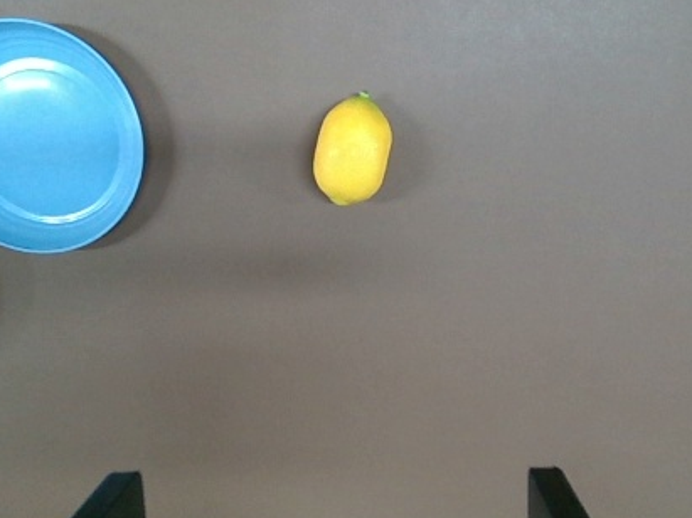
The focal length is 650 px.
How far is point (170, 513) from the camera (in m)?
0.679
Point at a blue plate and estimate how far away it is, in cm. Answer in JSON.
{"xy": [27, 128], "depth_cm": 56.9}
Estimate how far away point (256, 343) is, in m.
0.624
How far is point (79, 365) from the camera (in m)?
0.637
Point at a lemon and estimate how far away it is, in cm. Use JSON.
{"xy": [352, 150], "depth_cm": 50.8}
